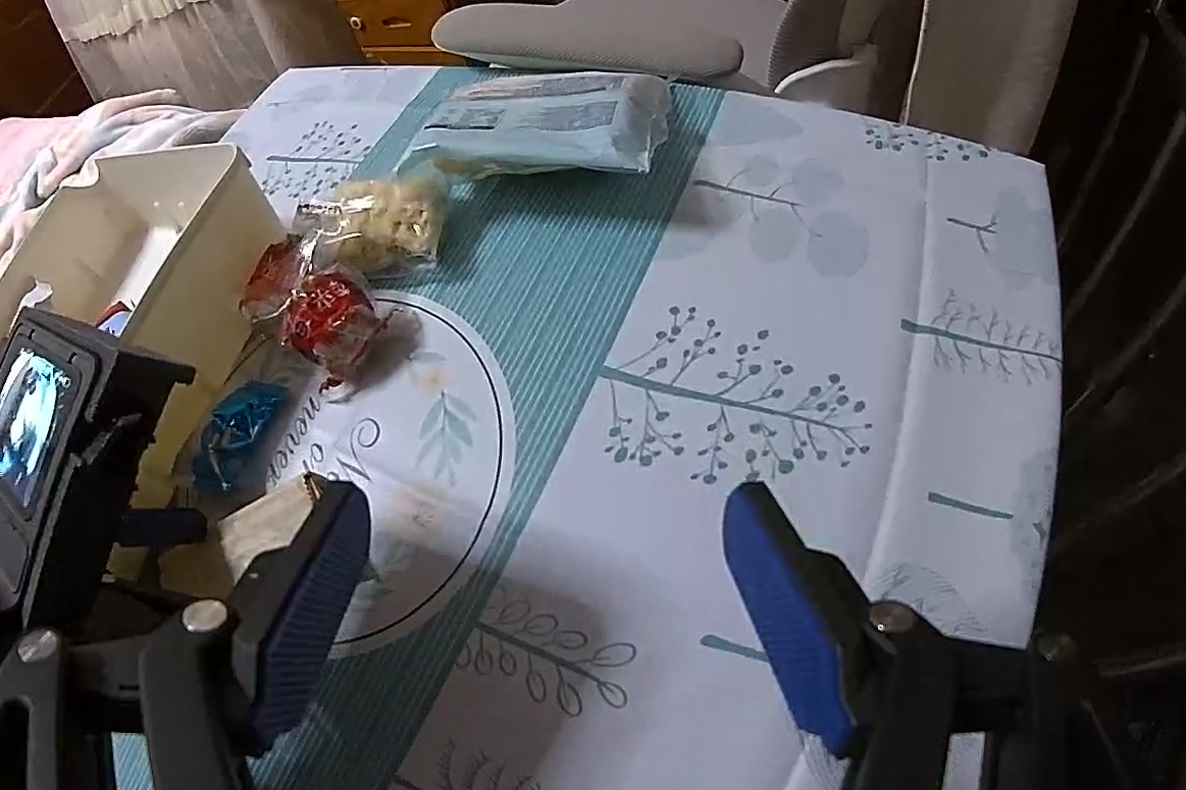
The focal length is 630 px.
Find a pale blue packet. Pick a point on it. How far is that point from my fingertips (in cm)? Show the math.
Where the fingertips would meet: at (551, 498), depth: about 12.9 cm
Pale blue packet: at (518, 122), depth: about 34.2 cm
Ahead = object depth - fingertip depth = 34.2 - 12.9 = 21.3 cm
Right of the fingertips: about -1.7 cm
Down from the fingertips: about -15.2 cm
Total distance = sqrt(ahead^2 + right^2 + down^2) = sqrt(21.3^2 + (-1.7)^2 + (-15.2)^2) = 26.2 cm
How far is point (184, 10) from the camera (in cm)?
136.0
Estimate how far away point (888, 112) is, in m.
0.487
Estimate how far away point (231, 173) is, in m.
0.320
